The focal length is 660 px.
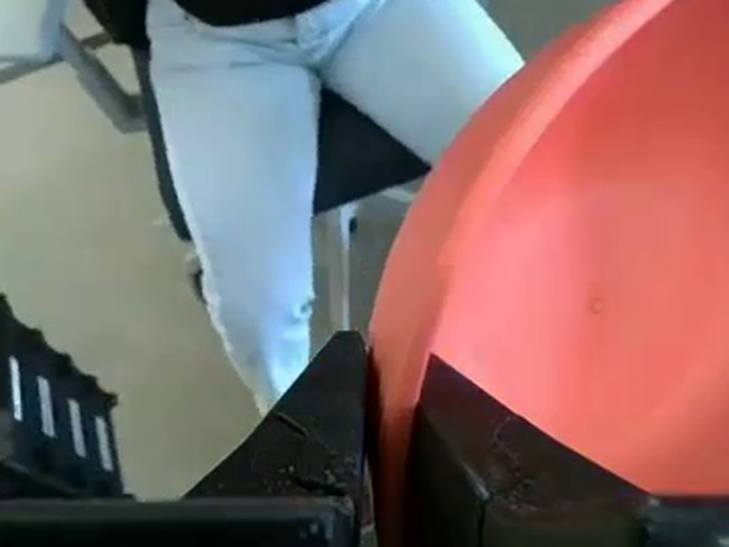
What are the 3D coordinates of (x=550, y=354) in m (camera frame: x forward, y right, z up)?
(0.149, 0.041, -0.018)

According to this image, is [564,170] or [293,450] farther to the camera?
[564,170]

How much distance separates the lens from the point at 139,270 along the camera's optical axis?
152.0cm

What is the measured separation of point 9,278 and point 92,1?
0.87 meters

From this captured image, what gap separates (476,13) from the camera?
83.7cm

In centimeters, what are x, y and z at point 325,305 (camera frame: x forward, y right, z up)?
(128.6, -7.7, -6.1)

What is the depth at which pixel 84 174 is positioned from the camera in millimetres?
1715

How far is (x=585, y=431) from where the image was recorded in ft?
0.50

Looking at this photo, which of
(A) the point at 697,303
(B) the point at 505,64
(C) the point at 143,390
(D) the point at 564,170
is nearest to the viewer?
(D) the point at 564,170

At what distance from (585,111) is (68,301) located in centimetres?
156.7

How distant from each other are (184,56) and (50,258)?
3.209ft

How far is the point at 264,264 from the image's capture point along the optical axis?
2.627ft

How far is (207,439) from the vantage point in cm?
128.1

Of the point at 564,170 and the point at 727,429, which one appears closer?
the point at 564,170

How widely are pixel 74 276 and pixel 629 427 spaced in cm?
157.9

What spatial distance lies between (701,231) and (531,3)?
180.6cm

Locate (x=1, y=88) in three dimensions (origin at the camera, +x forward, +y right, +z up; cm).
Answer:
(197.2, -113.5, 57.6)

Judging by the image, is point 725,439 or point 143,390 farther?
point 143,390

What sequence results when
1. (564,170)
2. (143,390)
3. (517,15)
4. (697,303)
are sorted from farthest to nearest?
1. (517,15)
2. (143,390)
3. (697,303)
4. (564,170)

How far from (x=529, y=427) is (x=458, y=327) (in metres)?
0.06

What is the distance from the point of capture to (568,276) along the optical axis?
14.7 cm

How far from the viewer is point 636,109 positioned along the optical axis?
131 mm

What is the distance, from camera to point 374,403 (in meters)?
0.09
